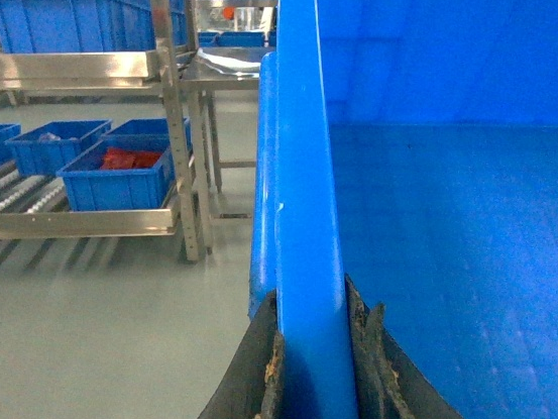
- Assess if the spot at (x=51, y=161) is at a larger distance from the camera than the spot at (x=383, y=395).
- Yes
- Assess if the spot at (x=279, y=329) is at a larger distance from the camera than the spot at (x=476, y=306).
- No
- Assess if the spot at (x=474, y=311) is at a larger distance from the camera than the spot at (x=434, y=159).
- No
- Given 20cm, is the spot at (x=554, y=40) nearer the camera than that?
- No
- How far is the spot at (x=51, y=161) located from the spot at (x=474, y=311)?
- About 200.6cm
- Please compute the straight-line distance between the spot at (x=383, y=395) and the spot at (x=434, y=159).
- About 27.6cm
